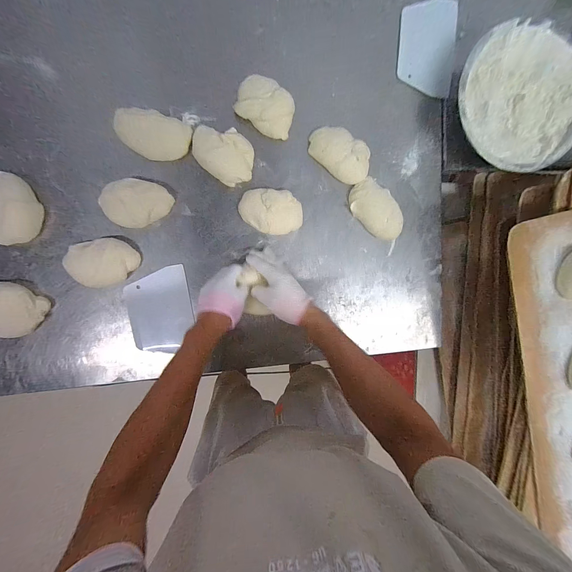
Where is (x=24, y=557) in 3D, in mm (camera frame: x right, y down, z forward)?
(-460, 479, 448)

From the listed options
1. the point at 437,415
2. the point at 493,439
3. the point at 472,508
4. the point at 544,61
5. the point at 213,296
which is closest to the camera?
the point at 472,508

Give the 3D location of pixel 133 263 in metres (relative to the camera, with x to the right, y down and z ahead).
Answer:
(-0.306, -0.044, 0.513)

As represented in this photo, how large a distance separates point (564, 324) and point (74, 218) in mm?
979

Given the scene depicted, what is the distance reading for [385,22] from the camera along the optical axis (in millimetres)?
532

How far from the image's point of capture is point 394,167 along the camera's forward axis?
22.20 inches

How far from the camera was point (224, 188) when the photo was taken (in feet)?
1.718

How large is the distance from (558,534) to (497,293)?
1.692ft

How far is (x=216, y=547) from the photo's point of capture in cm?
24.2

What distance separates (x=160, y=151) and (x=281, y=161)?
0.241 meters

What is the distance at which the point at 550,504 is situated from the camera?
0.531 metres

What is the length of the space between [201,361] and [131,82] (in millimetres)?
539

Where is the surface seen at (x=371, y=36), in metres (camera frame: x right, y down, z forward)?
(0.180, -0.521, 0.533)

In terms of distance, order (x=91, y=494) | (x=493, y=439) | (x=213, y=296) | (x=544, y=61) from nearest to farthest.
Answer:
(x=91, y=494) < (x=213, y=296) < (x=544, y=61) < (x=493, y=439)

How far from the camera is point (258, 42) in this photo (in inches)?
20.28

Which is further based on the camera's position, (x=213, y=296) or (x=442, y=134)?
(x=442, y=134)

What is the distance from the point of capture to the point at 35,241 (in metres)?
0.498

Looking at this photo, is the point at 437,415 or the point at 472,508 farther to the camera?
the point at 437,415

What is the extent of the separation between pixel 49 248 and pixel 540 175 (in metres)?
1.006

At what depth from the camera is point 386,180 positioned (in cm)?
56.5

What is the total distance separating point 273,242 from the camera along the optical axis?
549 mm

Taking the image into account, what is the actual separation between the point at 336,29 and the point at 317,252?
18.08 inches

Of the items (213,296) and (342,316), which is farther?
(342,316)
